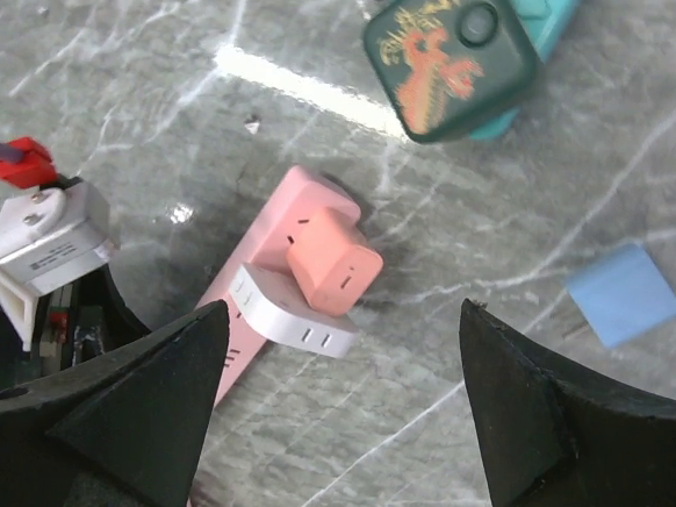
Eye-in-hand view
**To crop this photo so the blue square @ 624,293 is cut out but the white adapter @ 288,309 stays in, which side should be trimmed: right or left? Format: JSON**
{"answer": "right"}

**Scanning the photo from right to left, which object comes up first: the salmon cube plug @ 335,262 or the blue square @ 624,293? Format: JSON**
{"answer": "the blue square"}

